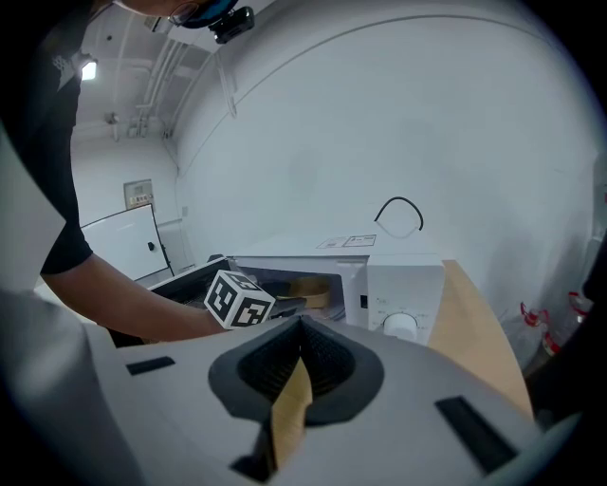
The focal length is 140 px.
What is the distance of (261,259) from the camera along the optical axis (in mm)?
293

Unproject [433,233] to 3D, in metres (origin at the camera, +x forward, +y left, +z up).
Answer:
(0.513, -0.586, 0.045)

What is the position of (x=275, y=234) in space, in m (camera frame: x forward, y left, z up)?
(0.986, 0.196, 0.063)

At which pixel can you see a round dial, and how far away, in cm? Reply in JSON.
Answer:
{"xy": [399, 324], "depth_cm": 13.0}

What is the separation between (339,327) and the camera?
8.3 cm

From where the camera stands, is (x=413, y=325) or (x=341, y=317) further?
(x=341, y=317)

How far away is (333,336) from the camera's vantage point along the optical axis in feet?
0.226

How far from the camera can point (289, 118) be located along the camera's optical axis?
0.682 meters

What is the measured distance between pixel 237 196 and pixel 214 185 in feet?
1.320

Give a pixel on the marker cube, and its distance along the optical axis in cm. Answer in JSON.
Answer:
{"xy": [239, 299], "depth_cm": 17.8}

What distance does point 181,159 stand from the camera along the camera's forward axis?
5.093 ft

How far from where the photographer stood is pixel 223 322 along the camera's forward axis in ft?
0.571

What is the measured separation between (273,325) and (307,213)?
76.4 centimetres

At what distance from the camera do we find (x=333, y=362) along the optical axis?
6.2 centimetres

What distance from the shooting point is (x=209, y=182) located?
1268 mm

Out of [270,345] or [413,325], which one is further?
[413,325]

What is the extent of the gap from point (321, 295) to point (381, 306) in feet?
0.761

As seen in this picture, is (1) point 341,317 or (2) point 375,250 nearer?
(2) point 375,250

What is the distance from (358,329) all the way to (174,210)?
105.25 inches
